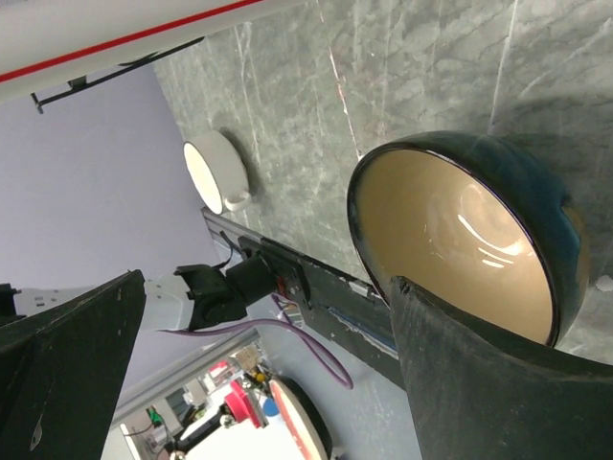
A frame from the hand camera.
(1) Depth ordering question: the surface at (196,380) in front of the surface at (444,256) relative to the camera?
1: Yes
2: No
Solution: 2
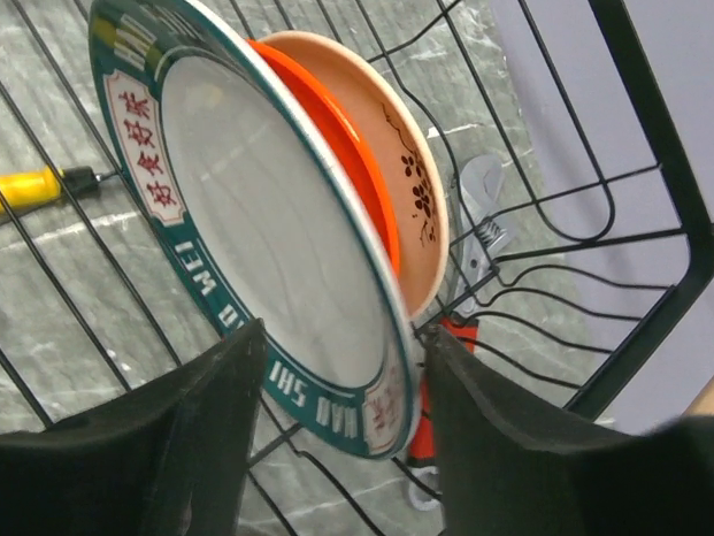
(2) Depth ordering question: the surface at (586,276) in front of the surface at (224,81) relative to the camera?
1: Yes
2: No
Solution: 2
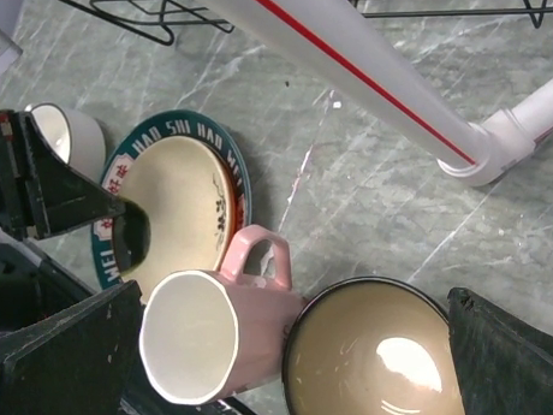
(3) Depth ordering question: the surface at (233,373) in front of the surface at (31,232) relative to the camera?
1: Yes
2: No
Solution: 1
